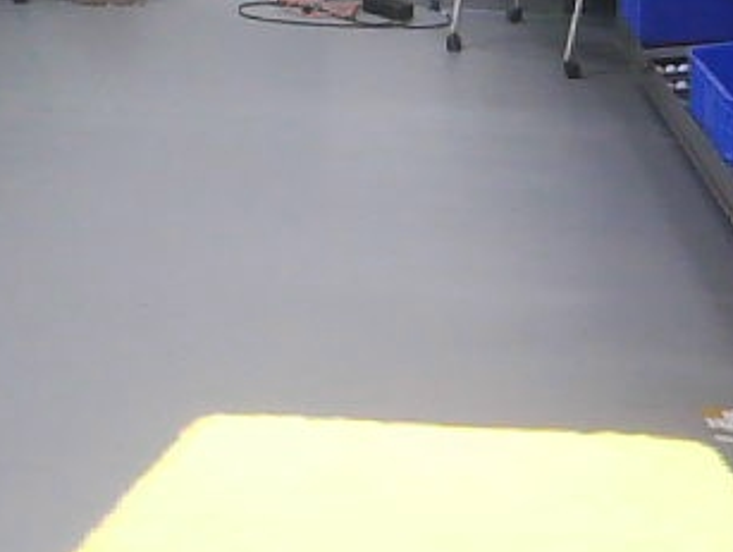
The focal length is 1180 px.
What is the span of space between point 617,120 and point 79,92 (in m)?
1.545

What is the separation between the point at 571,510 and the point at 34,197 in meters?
2.778

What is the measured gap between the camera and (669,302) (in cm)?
240.6

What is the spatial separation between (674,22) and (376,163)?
1.031 m

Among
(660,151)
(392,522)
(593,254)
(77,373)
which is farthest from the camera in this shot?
(660,151)

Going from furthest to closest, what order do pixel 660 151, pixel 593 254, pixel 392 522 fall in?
pixel 660 151 > pixel 593 254 > pixel 392 522

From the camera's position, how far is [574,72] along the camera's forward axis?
12.639ft

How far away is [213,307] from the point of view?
7.583 ft

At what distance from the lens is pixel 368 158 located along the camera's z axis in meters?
3.090

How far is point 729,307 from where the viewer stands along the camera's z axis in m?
2.405

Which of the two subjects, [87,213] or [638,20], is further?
[638,20]

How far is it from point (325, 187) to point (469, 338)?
2.596 feet

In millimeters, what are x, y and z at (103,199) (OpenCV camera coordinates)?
(-600, -173, 2754)

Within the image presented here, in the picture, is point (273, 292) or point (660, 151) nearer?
point (273, 292)

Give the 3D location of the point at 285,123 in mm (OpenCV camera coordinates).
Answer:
(-224, -421, 3302)

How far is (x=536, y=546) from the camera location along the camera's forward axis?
81mm

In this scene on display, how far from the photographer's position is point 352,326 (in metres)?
2.265

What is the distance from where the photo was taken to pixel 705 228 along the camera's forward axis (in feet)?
9.082

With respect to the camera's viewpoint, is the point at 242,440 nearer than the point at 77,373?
Yes

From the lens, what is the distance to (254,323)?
88.55 inches

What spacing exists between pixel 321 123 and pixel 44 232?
0.984 m

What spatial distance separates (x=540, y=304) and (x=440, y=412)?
46.9 cm

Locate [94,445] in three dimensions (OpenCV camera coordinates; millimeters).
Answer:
(-426, 267, 1867)
